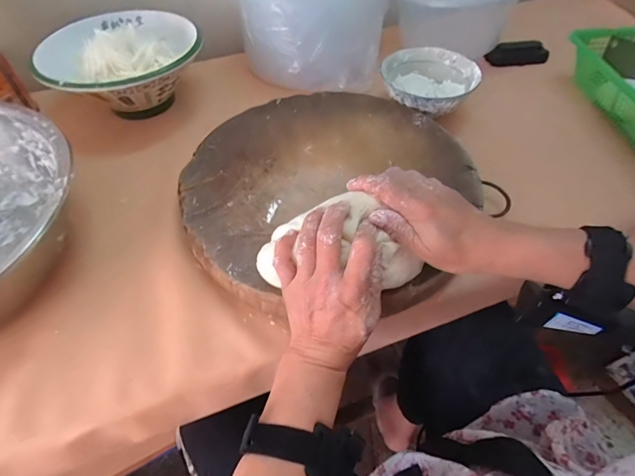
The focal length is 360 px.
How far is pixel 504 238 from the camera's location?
300 mm

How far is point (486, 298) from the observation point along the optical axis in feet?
1.568

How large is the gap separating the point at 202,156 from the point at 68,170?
15.1 centimetres

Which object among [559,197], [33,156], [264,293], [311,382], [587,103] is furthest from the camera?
[559,197]

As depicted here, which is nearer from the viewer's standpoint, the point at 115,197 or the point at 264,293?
the point at 264,293

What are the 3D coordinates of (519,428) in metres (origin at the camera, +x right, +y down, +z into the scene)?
(0.232, 0.219, 0.419)

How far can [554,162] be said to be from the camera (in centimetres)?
65.6

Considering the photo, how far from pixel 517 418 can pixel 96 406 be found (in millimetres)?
446

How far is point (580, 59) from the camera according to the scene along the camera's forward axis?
23.90 inches

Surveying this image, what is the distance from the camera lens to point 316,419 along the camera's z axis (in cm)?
27.0

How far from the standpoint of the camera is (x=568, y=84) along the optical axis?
2.083 ft

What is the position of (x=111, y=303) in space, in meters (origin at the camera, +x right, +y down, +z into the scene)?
(-0.215, 0.068, 0.380)

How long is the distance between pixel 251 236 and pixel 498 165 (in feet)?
1.949

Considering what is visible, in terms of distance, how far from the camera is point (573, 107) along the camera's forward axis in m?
0.620

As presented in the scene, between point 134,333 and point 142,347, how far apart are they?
0.017 meters

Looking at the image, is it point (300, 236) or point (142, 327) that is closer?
point (300, 236)

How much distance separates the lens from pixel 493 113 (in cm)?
71.7

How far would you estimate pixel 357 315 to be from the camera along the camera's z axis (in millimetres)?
292

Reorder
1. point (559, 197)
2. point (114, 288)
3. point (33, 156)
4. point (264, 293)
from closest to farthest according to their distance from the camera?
point (264, 293), point (114, 288), point (33, 156), point (559, 197)

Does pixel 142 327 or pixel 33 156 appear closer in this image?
pixel 142 327

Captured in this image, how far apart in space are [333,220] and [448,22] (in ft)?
1.950

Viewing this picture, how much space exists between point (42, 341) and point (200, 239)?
182 mm

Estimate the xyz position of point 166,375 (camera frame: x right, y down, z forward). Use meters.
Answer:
(-0.141, 0.129, 0.342)
